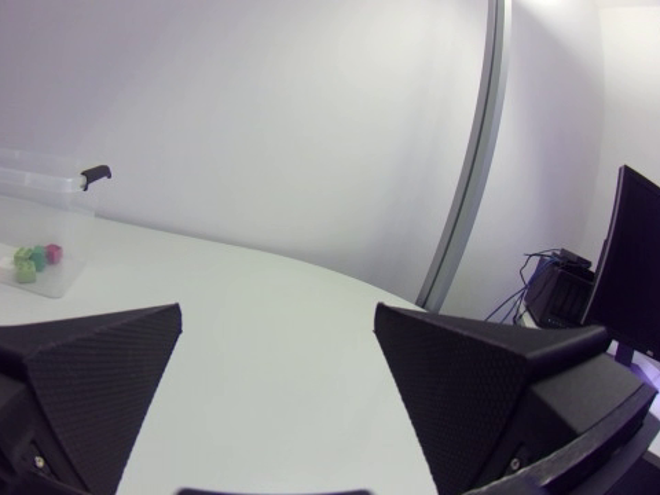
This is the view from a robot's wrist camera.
Distance from camera to the container: does it exceed 50 cm? Return JSON. Answer: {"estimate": false}
Locate any bricks with one point. Return JSON. Answer: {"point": [28, 267]}
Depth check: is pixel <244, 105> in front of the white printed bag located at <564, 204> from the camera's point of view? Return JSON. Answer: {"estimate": null}
